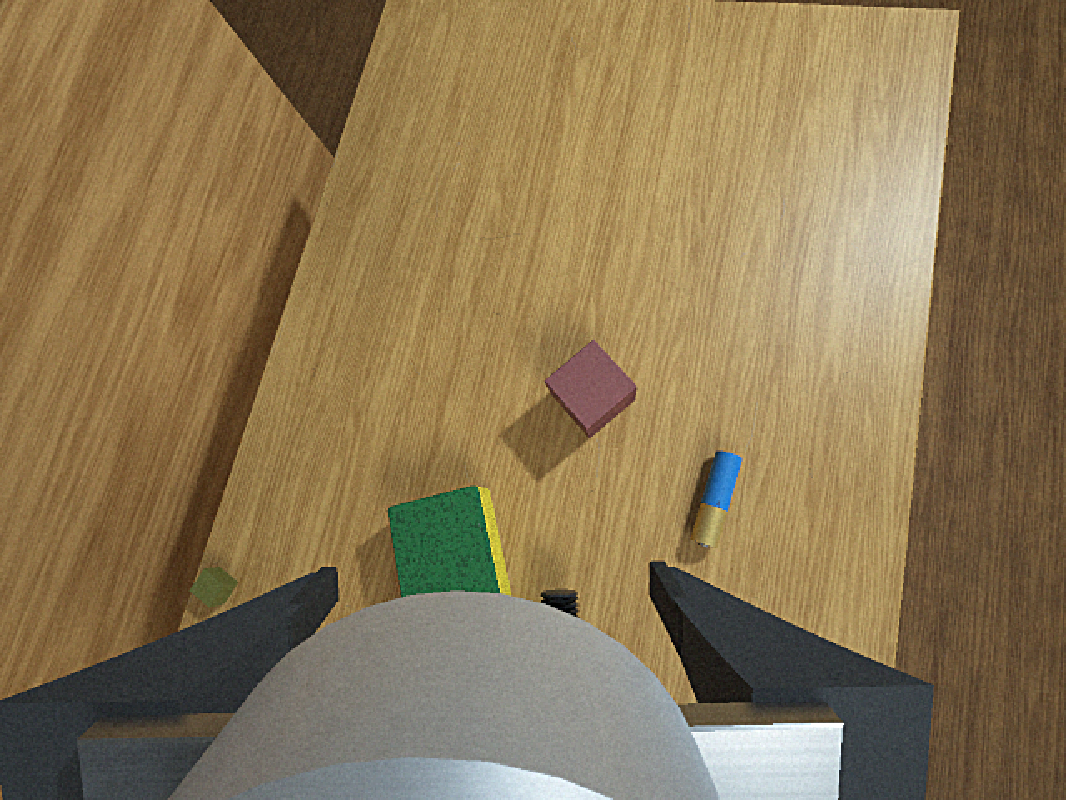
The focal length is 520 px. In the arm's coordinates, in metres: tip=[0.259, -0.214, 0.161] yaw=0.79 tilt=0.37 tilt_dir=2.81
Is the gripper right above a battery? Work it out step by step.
Battery: pixel (717, 499)
Where the gripper would land: (566, 541)
Offset right in the picture ≈ 0.105 m
Offset up in the picture ≈ 0.027 m
Picture right, in the arm's axes = (cos(yaw), sin(yaw)) = (cos(0.79), sin(0.79)) = (0.704, 0.710)
Picture up, in the arm's axes = (-sin(yaw), cos(yaw)) = (-0.710, 0.704)
Move = offset right × picture right + offset up × picture up = 0.105 × (0.704, 0.710) + 0.027 × (-0.710, 0.704) = (0.055, 0.094) m
Goal = tip + move = (0.259, -0.214) + (0.055, 0.094) = (0.314, -0.120) m
Distance to move = √(0.055² + 0.094²) = 0.109 m
Lined up (within 0.02 m)? 0.109 ≥ 0.02, so no
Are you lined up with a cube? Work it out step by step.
Cube: pixel (592, 389)
Where the gripper would land: (566, 541)
Offset right in the picture ≈ 0.025 m
Offset up in the picture ≈ 0.102 m
Picture right, in the arm's axes = (cos(yaw), sin(yaw)) = (cos(0.79), sin(0.79)) = (0.704, 0.710)
Picture up, in the arm's axes = (-sin(yaw), cos(yaw)) = (-0.710, 0.704)
Move = offset right × picture right + offset up × picture up = 0.025 × (0.704, 0.710) + 0.102 × (-0.710, 0.704) = (-0.055, 0.090) m
Goal = tip + move = (0.259, -0.214) + (-0.055, 0.090) = (0.204, -0.124) m
Distance to move = √((-0.055)² + 0.090²) = 0.105 m
Lined up (within 0.02 m)? 0.105 ≥ 0.02, so no
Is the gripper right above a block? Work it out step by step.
Block: pixel (214, 587)
Where the gripper would land: (566, 541)
Offset right in the picture ≈ -0.270 m
Offset up in the picture ≈ -0.031 m
Picture right, in the arm's axes = (cos(yaw), sin(yaw)) = (cos(0.79), sin(0.79)) = (0.704, 0.710)
Picture up, in the arm's axes = (-sin(yaw), cos(yaw)) = (-0.710, 0.704)
Move = offset right × picture right + offset up × picture up = -0.270 × (0.704, 0.710) + (-0.031) × (-0.710, 0.704) = (-0.168, -0.214) m
Goal = tip + move = (0.259, -0.214) + (-0.168, -0.214) = (0.091, -0.428) m
Distance to move = √((-0.168)² + (-0.214)²) = 0.272 m
Lined up (within 0.02 m)? 0.272 ≥ 0.02, so no
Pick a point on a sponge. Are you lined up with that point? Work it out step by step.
Sponge: pixel (448, 544)
Where the gripper would land: (566, 541)
Offset right in the picture ≈ -0.076 m
Offset up in the picture ≈ 0.000 m
Picture right, in the arm's axes = (cos(yaw), sin(yaw)) = (cos(0.79), sin(0.79)) = (0.704, 0.710)
Picture up, in the arm's axes = (-sin(yaw), cos(yaw)) = (-0.710, 0.704)
Move = offset right × picture right + offset up × picture up = -0.076 × (0.704, 0.710) + 0.000 × (-0.710, 0.704) = (-0.054, -0.054) m
Goal = tip + move = (0.259, -0.214) + (-0.054, -0.054) = (0.205, -0.268) m
Distance to move = √((-0.054)² + (-0.054)²) = 0.076 m
Lined up (within 0.02 m)? 0.076 ≥ 0.02, so no
